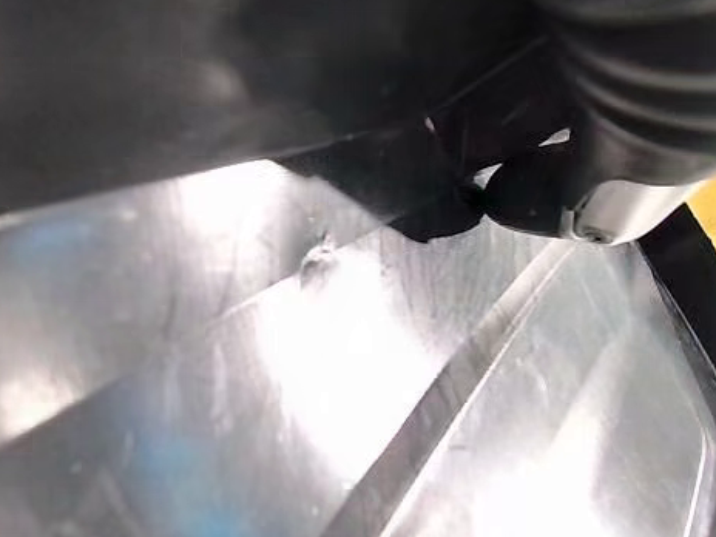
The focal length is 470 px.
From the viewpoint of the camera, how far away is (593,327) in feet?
0.50

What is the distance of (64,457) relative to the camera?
0.167 ft

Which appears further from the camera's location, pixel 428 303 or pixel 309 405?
pixel 428 303

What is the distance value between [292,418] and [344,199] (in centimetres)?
3.9

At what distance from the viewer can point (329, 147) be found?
82 millimetres

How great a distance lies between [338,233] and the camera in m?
0.08

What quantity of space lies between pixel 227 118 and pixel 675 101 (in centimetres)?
5.0

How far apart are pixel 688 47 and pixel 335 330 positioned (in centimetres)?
6.0

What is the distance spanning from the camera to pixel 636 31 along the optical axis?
0.04 metres

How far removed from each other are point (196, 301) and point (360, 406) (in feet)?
0.11

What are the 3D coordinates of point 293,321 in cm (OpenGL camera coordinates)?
(-1.0, -0.9, -7.5)

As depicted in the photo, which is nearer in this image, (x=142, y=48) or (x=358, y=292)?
(x=142, y=48)

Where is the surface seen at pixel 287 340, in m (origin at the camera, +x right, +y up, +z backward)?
(-0.011, -0.011, -0.073)

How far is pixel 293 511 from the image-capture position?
2.58 inches

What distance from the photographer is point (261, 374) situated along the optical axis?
0.07 meters

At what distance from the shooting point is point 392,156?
93 mm

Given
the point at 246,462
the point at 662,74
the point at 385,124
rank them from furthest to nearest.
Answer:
the point at 385,124 → the point at 246,462 → the point at 662,74

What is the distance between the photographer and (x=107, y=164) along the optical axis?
0.06 m

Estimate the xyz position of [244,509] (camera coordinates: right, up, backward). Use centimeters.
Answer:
(-1.5, -3.1, -6.1)

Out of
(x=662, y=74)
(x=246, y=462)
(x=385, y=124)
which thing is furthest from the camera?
(x=385, y=124)

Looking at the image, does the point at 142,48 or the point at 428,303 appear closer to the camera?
the point at 142,48

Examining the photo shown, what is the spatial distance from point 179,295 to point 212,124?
0.02m
